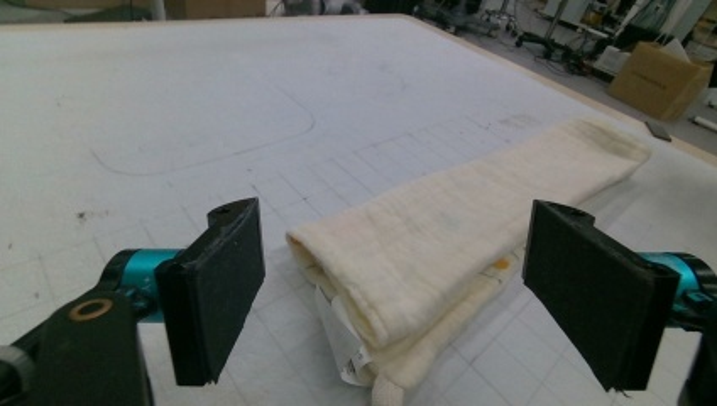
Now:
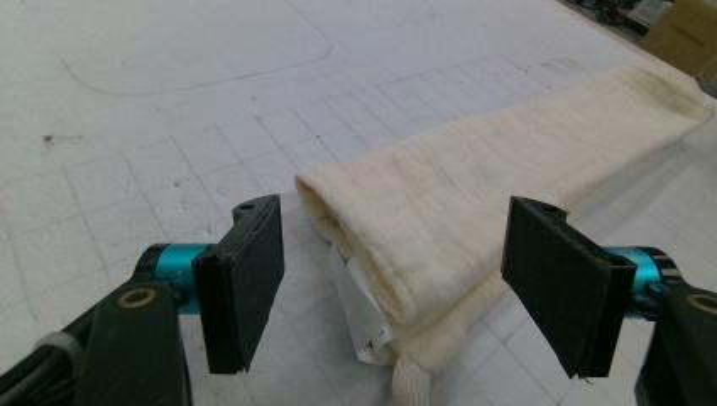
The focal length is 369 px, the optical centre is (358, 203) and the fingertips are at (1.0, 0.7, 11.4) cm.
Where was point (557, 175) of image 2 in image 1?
[508, 217]
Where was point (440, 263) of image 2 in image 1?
[408, 296]
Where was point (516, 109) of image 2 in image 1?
[475, 163]
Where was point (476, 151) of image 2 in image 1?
[439, 202]
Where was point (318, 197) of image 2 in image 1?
[305, 248]
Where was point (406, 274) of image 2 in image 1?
[378, 306]
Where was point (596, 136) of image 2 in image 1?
[545, 181]
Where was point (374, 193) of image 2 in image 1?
[351, 242]
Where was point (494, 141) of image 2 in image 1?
[455, 192]
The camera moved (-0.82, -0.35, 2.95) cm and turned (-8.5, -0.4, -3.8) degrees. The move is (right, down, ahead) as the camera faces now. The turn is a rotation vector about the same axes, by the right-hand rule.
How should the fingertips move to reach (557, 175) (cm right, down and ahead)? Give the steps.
Match in image 1: (508, 217)
Lens distortion: small
With the camera's turn undone = (508, 217) rotated by (8.5, 0.4, 3.8) degrees = (512, 172)
Parallax in x = 512 − 557 = -45 px
Pixels from centre = 512 − 358 = 154 px
Depth = (focal length × move right − pixels from centre × move ahead) / parallax = (369 × (-0.82) − 154 × 2.95) / (-45) = (-302.58 − 454.3) / (-45) = -756.88 / (-45) = 16.8 cm
Right of the camera = (x − centre x) × depth / focal length = (557 − 358) × 16.8 / 369 = 9.1 cm
Down from the camera = (y − centre y) × depth / focal length = (175 − 203) × 16.8 / 369 = -1.3 cm
From the fingertips = (right, down, depth) − fingertips = (9.1, -1.3, 16.8) − (1.0, 0.7, 11.4) = (8.1, -2.0, 5.4) cm
Between the fingers? no
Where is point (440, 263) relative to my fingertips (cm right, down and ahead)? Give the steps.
Match in image 1: (408, 296)
Lens distortion: small
With the camera's turn undone = (408, 296) rotated by (8.5, 0.4, 3.8) degrees = (405, 243)
Parallax in x = 405 − 440 = -35 px
Pixels from centre = 405 − 358 = 47 px
Depth = (focal length × move right − pixels from centre × move ahead) / parallax = (369 × (-0.82) − 47 × 2.95) / (-35) = (-302.58 − 138.65) / (-35) = -441.23 / (-35) = 12.6 cm
Right of the camera = (x − centre x) × depth / focal length = (440 − 358) × 12.6 / 369 = 2.8 cm
Down from the camera = (y − centre y) × depth / focal length = (263 − 203) × 12.6 / 369 = 2.0 cm
From the fingertips = (right, down, depth) − fingertips = (2.8, 2.0, 12.6) − (1.0, 0.7, 11.4) = (1.8, 1.3, 1.2) cm
Between the fingers? maybe
